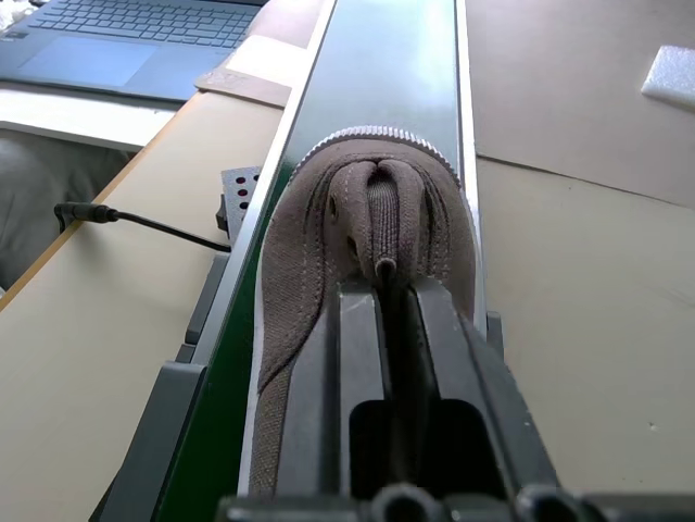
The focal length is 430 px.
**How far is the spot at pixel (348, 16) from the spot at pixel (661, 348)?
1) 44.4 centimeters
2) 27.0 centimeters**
2)

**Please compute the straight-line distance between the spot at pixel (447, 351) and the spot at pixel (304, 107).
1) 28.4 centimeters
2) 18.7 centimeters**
2)

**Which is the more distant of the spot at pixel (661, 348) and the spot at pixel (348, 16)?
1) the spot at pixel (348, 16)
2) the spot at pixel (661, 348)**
1)

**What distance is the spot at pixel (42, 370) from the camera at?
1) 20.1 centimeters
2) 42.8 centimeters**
1)

